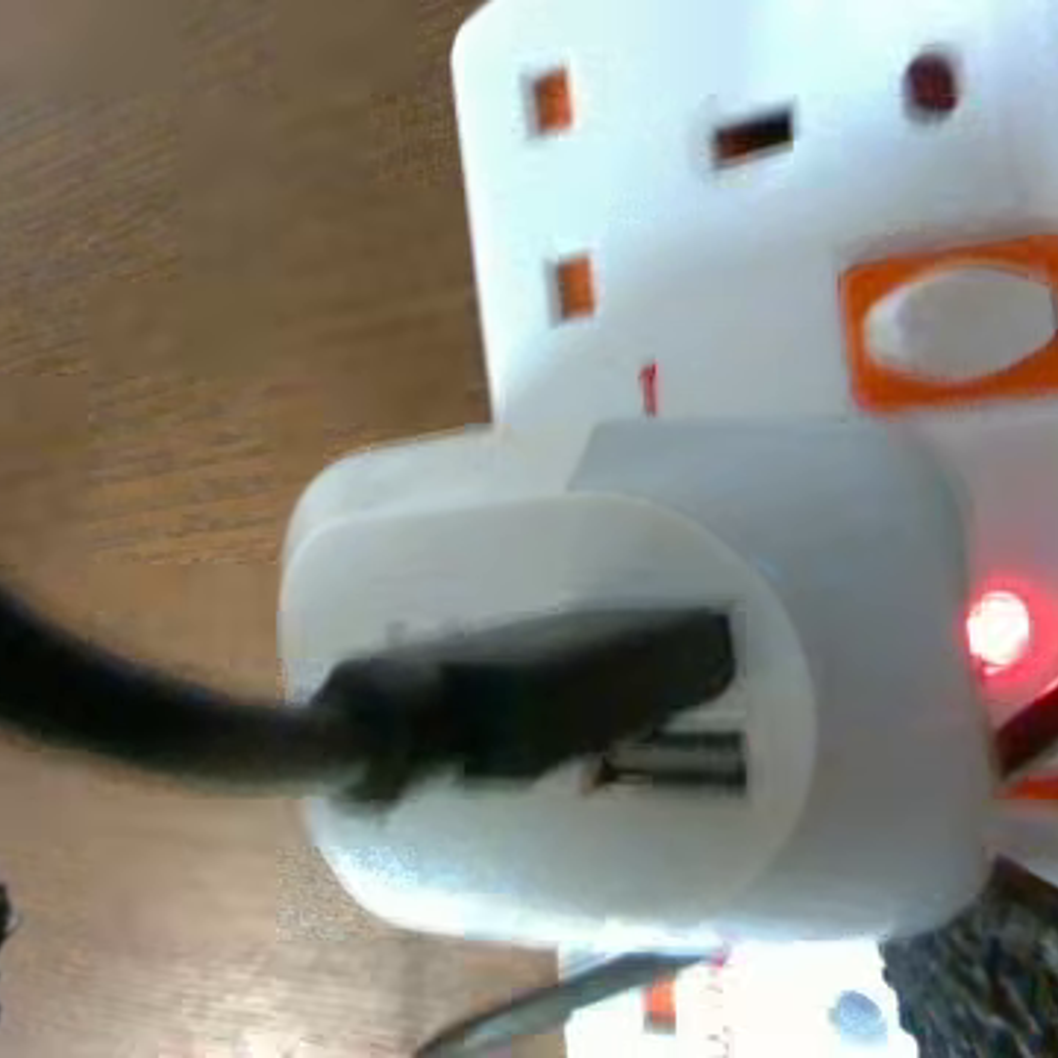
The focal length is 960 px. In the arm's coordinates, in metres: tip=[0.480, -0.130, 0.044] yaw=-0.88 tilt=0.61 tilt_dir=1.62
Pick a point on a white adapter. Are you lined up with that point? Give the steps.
White adapter: at (774, 524)
Going straight down, the gripper lands at: (453, 876)
Error right in the image ~ 0.031 m
Error up in the image ~ 0.037 m
Image right, in the arm's axes = (cos(yaw), sin(yaw)) = (cos(-0.88), sin(-0.88)) = (0.637, -0.771)
Image up, in the arm's axes = (-sin(yaw), cos(yaw)) = (0.771, 0.637)
Move = error right * image right + error up * image up = 0.031 * (0.637, -0.771) + 0.037 * (0.771, 0.637) = (0.048, 0.000) m
New position = tip + move = (0.480, -0.130) + (0.048, 0.000) = (0.528, -0.130) m
Length of the move = sqrt(0.048**2 + 0.000**2) = 0.048 m
Lined up (within 0.02 m)? 0.048 >= 0.02, so no
